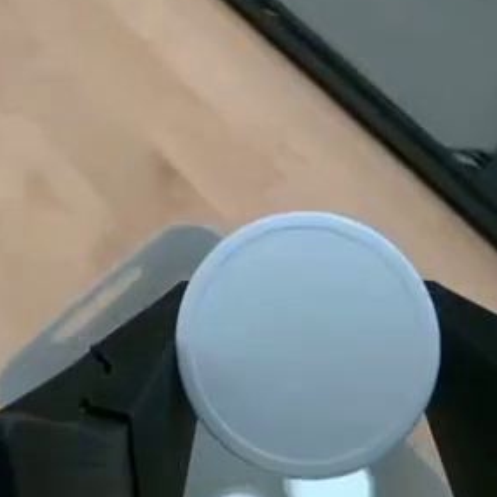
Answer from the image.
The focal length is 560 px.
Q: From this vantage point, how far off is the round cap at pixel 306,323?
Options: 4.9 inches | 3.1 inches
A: 3.1 inches
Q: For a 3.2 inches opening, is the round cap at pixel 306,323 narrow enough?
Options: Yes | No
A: Yes
